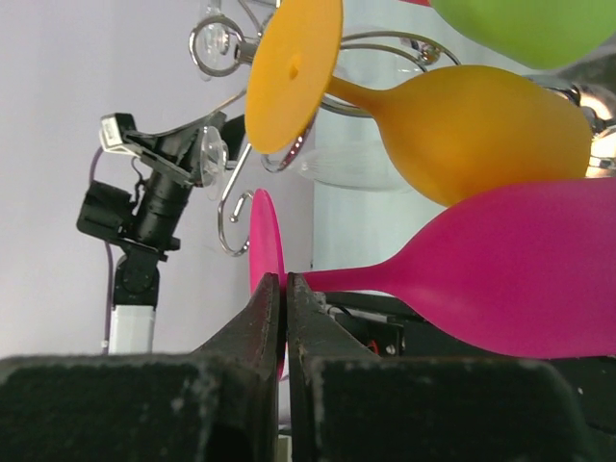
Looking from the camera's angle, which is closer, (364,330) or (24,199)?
(364,330)

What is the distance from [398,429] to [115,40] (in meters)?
1.016

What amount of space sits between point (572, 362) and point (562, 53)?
295mm

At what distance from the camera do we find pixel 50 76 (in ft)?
2.629

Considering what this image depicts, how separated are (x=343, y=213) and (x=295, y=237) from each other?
216 mm

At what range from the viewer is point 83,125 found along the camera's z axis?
82.2 cm

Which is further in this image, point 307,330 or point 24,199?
point 24,199

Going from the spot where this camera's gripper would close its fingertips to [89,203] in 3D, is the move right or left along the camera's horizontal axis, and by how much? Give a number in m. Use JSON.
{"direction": "left", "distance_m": 0.265}

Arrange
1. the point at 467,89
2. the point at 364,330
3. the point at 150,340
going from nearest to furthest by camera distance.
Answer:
the point at 467,89
the point at 150,340
the point at 364,330

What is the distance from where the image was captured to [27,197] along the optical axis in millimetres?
774

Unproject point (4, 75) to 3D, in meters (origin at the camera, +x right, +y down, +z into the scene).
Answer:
(-0.590, -0.302, 0.768)

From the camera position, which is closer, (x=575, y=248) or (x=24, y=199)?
(x=575, y=248)

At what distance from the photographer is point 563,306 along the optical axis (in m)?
0.153

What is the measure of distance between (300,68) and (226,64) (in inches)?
4.69

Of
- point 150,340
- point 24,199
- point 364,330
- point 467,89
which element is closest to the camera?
point 467,89

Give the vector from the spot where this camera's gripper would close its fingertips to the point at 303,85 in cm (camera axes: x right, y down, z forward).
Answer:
(0.7, -7.4, 1.1)

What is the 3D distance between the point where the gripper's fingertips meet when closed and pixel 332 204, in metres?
0.711

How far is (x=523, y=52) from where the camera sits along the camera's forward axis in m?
0.242

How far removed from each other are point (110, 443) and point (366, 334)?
26.43 inches

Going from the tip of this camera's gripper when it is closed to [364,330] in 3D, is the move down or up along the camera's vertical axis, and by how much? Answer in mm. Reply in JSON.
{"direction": "down", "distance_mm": 144}

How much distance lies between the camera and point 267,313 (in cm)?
10.1

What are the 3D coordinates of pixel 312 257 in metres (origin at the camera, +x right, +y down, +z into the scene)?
(0.008, 0.060, 0.939)

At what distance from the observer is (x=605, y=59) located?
0.369 m

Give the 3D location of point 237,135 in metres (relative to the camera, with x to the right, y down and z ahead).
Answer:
(-0.095, -0.128, 0.549)

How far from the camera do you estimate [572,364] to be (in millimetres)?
397

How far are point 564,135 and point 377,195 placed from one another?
506 mm

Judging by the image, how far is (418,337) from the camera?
58.6cm
